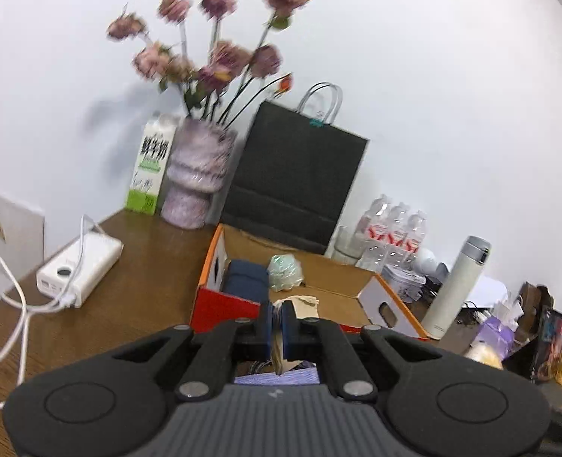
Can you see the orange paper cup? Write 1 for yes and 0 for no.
0
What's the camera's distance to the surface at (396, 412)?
Roughly 5 cm.
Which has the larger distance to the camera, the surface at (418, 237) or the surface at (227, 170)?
The surface at (418, 237).
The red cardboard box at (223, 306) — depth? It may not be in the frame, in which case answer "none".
Roughly 29 cm.
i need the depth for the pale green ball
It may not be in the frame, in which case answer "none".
Roughly 46 cm.
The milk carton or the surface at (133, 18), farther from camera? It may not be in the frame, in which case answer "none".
The milk carton.
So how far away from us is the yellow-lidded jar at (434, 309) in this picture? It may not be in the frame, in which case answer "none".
none
